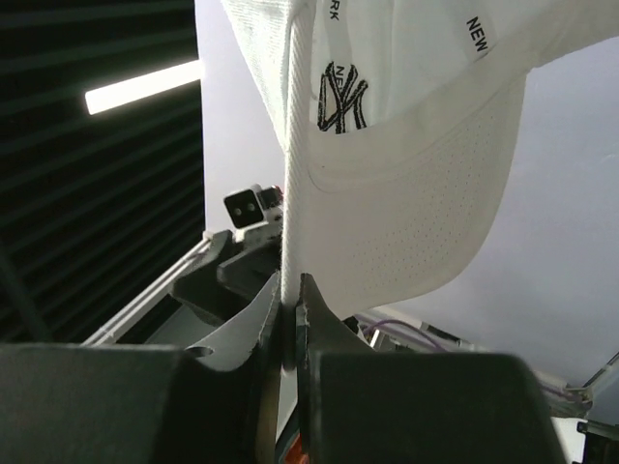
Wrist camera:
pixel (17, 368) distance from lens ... 0.03 meters
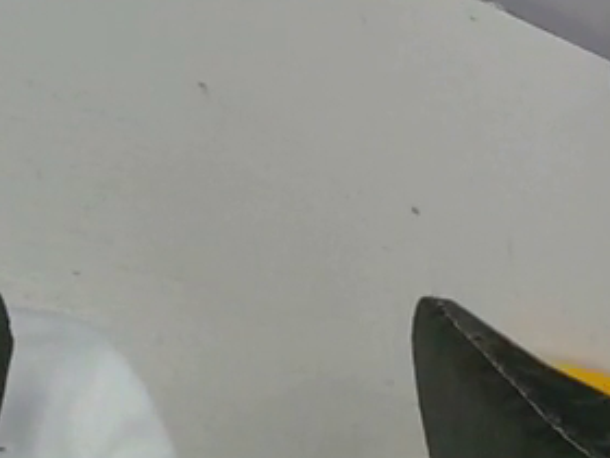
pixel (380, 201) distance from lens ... 0.68 meters
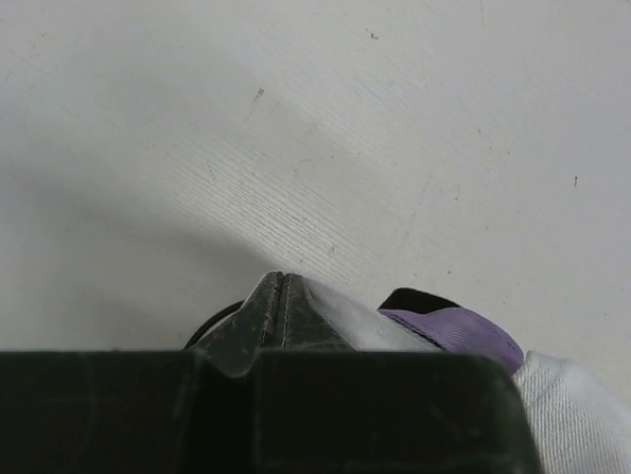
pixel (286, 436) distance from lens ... 0.03 meters
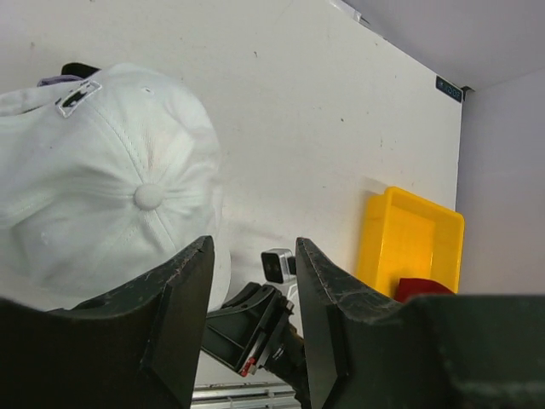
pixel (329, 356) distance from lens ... 0.07 meters
